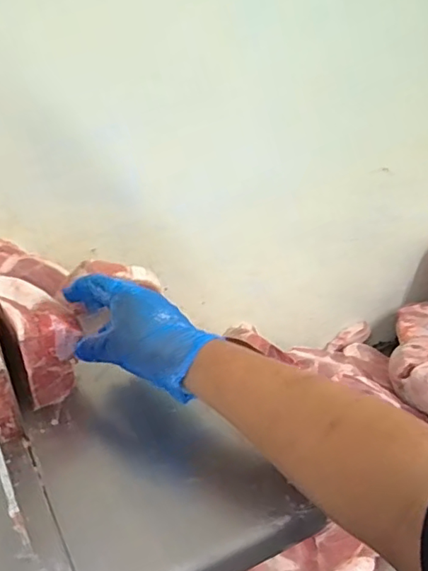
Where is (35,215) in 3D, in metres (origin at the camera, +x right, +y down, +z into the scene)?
(-0.243, -0.092, 0.826)

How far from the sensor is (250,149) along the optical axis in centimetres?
96.3

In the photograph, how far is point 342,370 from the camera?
98.9cm

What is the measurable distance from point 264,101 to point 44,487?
0.728 m

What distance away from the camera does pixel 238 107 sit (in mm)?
938

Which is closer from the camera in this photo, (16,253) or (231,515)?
(231,515)

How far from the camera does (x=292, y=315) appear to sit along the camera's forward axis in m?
1.074

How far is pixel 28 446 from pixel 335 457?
0.929 ft

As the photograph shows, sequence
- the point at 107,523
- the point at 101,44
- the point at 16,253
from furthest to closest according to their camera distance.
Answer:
the point at 101,44
the point at 16,253
the point at 107,523

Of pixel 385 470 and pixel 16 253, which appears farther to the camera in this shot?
pixel 16 253

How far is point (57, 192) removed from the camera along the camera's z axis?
837mm

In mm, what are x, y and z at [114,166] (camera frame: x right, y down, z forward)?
(-142, -170, 868)

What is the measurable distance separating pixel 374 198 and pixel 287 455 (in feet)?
3.103

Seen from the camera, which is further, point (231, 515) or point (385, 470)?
point (231, 515)

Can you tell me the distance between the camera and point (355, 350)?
113.3 centimetres

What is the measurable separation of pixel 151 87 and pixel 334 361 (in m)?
0.569

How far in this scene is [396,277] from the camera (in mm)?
1285

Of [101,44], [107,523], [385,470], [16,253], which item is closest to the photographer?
[385,470]

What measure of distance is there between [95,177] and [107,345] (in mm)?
419

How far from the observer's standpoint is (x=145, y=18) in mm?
868

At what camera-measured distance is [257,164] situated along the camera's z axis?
0.985 metres

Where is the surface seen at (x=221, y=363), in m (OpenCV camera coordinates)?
(0.007, 0.064, 0.444)

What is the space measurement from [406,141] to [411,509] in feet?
3.431
